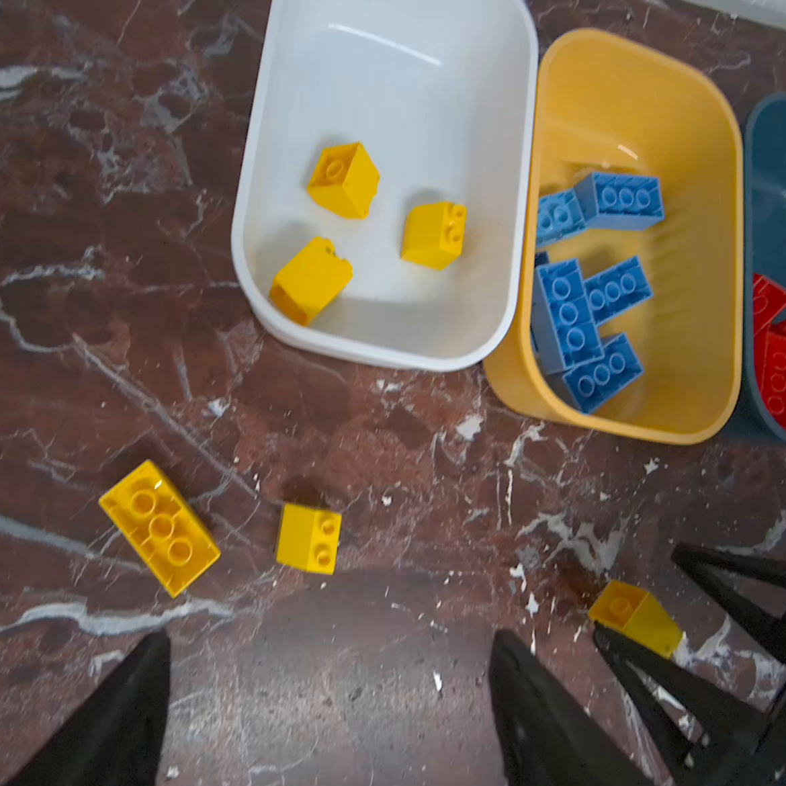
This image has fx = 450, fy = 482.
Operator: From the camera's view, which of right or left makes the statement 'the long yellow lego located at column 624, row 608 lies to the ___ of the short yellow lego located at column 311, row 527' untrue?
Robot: left
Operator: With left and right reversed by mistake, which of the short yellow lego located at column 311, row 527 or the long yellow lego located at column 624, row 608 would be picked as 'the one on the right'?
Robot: the short yellow lego
